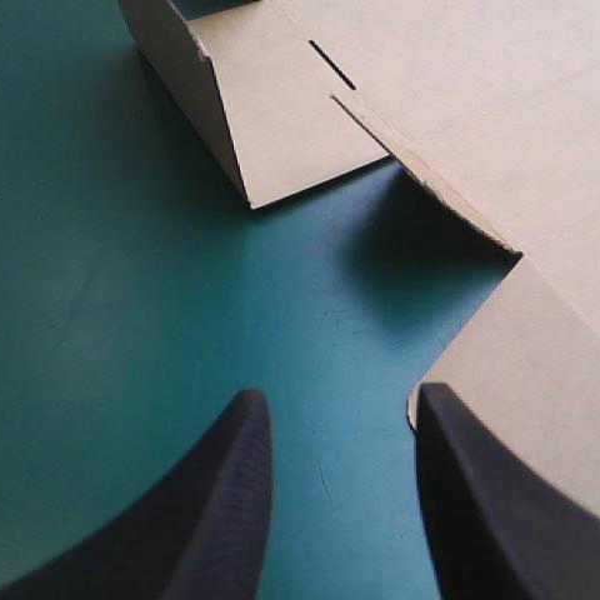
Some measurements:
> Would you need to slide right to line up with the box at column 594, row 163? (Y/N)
Y
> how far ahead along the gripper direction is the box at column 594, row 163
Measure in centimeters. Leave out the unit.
25.2
